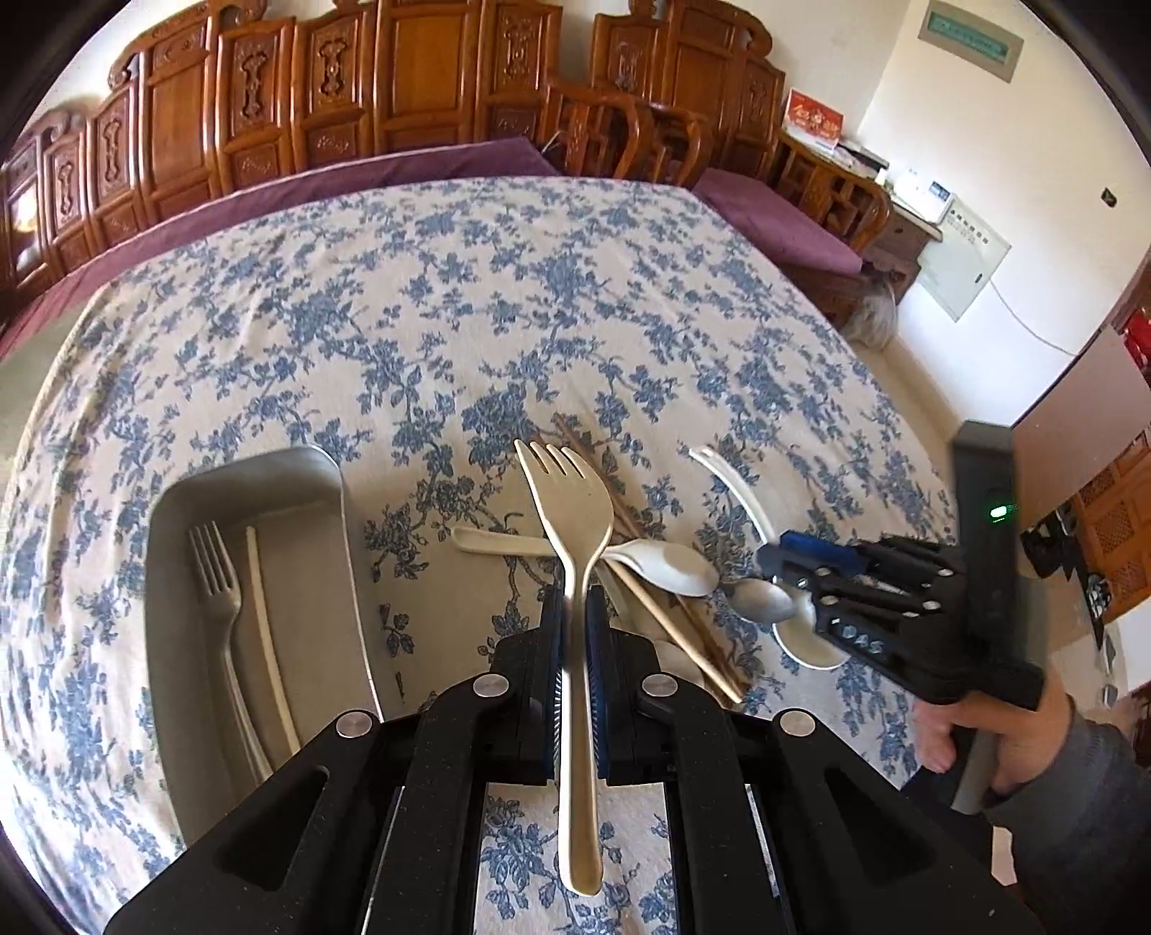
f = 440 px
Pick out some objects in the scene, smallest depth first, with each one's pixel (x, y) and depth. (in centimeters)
white spoon: [672, 659]; 22.2 cm
white spoon: [673, 567]; 23.2 cm
wooden chopstick: [626, 521]; 26.1 cm
wooden armchair: [683, 147]; 71.2 cm
wooden armchair: [584, 131]; 72.6 cm
purple seat cushion: [778, 229]; 82.7 cm
purple seat cushion: [516, 156]; 83.7 cm

